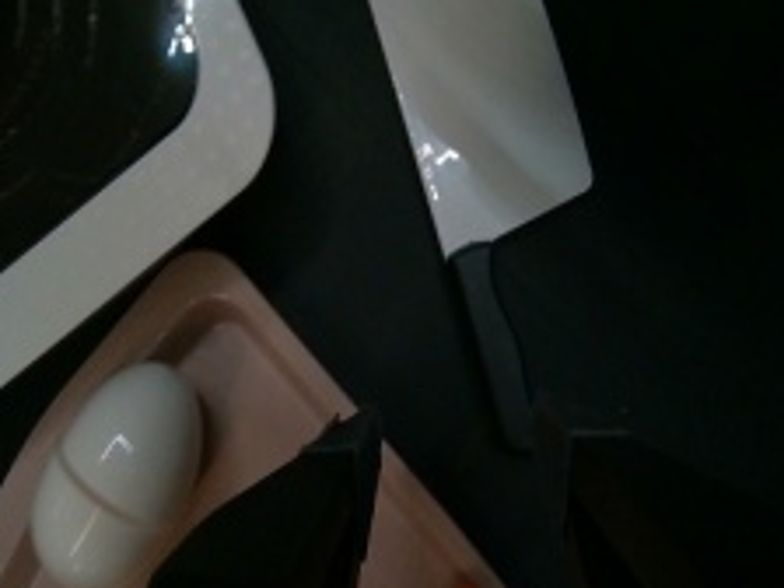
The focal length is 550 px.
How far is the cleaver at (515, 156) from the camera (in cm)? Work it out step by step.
Physical span: about 5.0 cm
Opposite edges: (425, 183), (583, 137)
Apparent span = sqrt((583 - 425)^2 + (183 - 137)^2) = 165 px
Depth = focal length * physical span / apparent span = 550 * 5.0 / 165 = 16.7 cm
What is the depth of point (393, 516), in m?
0.162
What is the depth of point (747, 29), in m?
0.170
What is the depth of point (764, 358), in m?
0.173
